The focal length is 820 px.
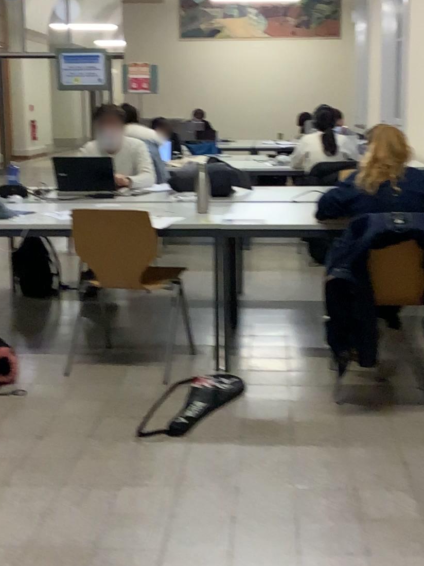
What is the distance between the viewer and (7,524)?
102 inches

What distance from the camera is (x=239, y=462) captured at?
3.00 meters

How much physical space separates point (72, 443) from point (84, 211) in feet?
3.82

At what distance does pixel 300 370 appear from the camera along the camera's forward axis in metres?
3.97

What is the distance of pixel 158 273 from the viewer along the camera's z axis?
13.9ft

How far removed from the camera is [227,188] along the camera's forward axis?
189 inches

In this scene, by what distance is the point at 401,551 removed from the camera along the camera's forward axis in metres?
2.43

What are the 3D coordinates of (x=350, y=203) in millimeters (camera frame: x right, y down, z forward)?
(616, -350, 3602)

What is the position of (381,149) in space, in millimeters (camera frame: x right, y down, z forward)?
(753, -589, 3578)

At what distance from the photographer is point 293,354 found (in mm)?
4205

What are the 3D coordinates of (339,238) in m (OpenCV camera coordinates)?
(0.56, -0.19, 3.57)

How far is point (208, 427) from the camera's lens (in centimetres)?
330

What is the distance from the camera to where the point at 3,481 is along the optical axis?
9.44ft
